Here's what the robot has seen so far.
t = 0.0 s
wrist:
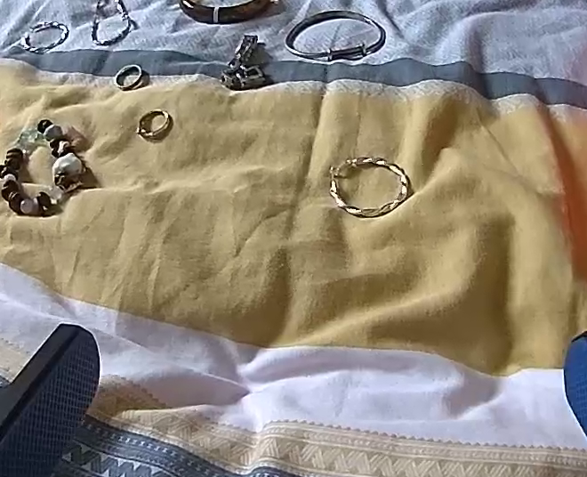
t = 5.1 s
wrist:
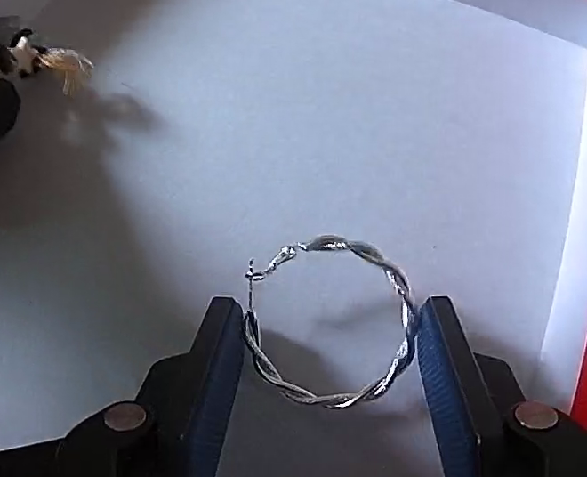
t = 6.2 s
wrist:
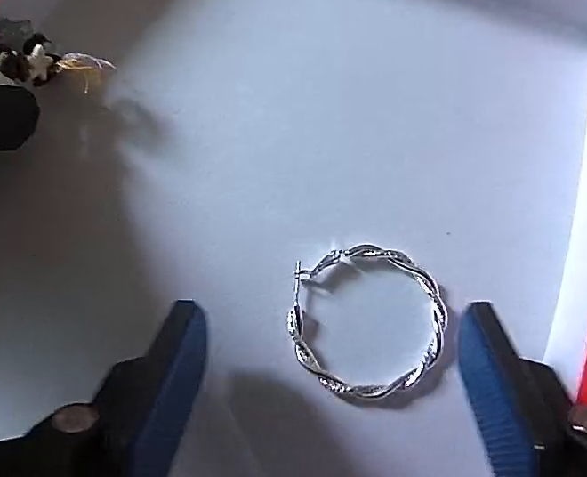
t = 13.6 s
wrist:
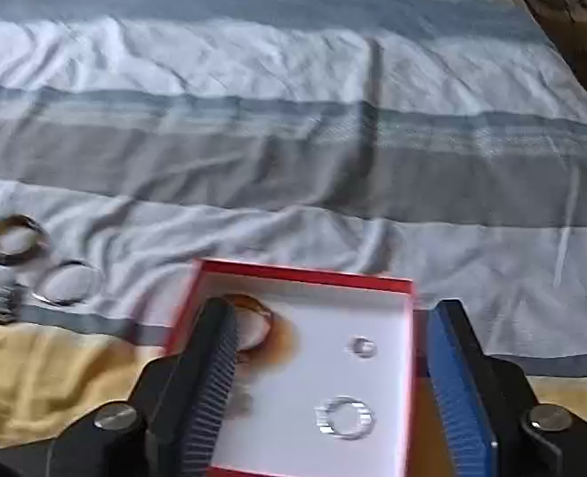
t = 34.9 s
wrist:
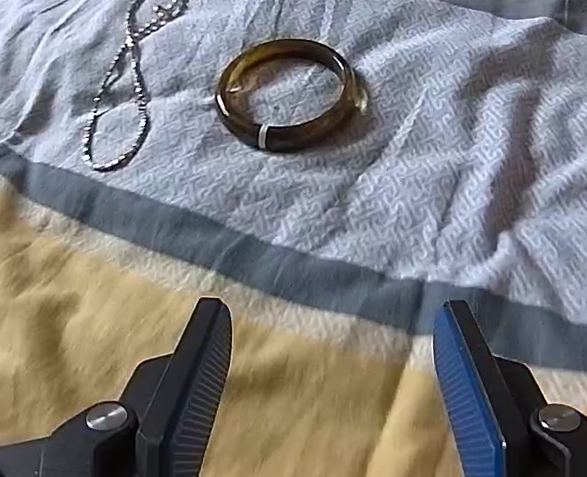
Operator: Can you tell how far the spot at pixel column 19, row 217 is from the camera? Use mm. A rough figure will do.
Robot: 270
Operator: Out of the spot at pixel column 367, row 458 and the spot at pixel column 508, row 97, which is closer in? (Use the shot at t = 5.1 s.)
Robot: spot at pixel column 367, row 458
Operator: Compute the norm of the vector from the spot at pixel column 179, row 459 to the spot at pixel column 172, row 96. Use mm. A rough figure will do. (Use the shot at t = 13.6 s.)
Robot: 825
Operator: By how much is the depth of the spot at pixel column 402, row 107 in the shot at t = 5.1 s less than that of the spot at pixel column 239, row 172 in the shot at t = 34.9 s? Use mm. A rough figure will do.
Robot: 106
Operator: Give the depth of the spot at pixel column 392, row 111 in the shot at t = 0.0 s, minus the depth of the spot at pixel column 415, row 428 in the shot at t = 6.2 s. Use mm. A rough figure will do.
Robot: 181
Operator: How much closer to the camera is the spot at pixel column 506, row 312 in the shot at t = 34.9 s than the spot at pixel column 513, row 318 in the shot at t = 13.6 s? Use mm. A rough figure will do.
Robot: 298
